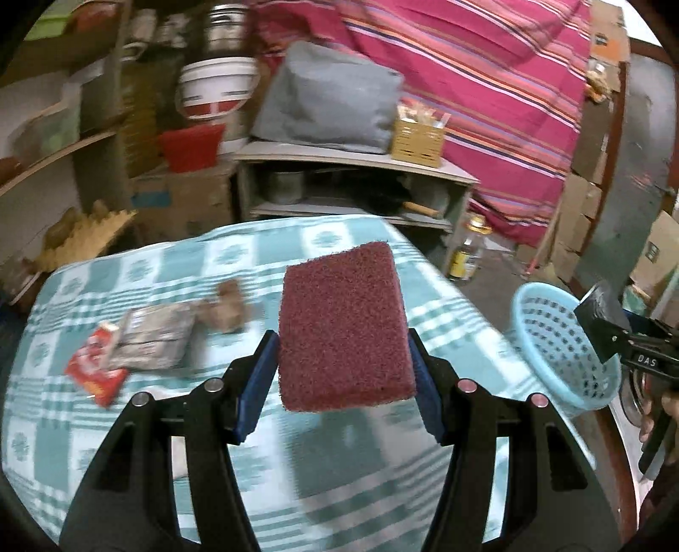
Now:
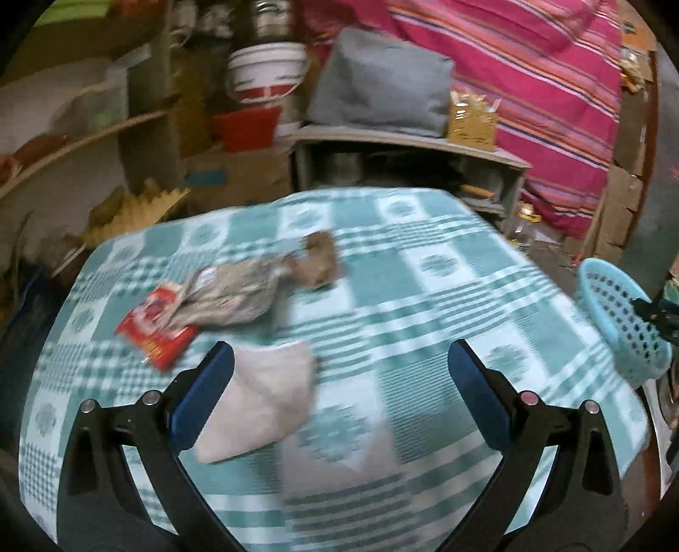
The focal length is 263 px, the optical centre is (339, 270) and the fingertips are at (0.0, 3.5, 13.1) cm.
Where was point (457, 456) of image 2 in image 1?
[350, 496]
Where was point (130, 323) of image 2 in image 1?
[76, 363]
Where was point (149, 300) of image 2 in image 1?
[90, 341]
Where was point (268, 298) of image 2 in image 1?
[180, 347]
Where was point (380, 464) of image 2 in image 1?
[277, 498]
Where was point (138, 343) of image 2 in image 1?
[82, 383]
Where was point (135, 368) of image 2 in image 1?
[83, 403]
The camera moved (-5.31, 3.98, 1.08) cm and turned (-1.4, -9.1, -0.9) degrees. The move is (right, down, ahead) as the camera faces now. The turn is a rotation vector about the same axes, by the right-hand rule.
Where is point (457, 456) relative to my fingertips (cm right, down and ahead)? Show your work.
Same point in image 1: (350, 496)
Lens distortion: too large to triangulate
Estimated depth ≈ 13.6 cm
Right of the camera ≈ 8.3 cm
Down from the camera ≈ 13.1 cm
Offset = (right, down, depth) - fingertips = (8.3, 13.1, 13.6) - (0.0, 3.5, 13.1) = (8.3, 9.6, 0.5) cm
Between the fingers? no
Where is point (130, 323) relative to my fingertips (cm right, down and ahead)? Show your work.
Same point in image 1: (76, 363)
Lens distortion: too large to triangulate
Estimated depth ≈ 18.6 cm
Right of the camera ≈ -19.7 cm
Down from the camera ≈ 5.0 cm
Offset = (right, down, depth) - fingertips = (-19.7, 5.0, 18.6) - (0.0, 3.5, 13.1) = (-19.7, 1.5, 5.5) cm
Between the fingers? no
